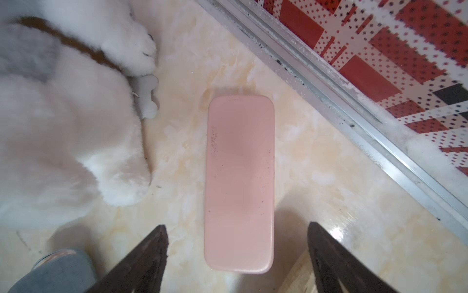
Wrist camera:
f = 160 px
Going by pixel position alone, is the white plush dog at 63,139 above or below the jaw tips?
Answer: Above.
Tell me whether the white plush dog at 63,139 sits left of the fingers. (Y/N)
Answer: Y.
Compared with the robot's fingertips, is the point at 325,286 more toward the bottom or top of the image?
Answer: Bottom.
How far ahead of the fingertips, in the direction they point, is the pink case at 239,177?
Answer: 7.2 cm.
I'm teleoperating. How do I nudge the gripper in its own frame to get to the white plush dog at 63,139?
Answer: 11.7 cm to the left, 4.1 cm up, 3.7 cm forward.
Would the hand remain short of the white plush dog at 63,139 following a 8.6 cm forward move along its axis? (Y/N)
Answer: N.
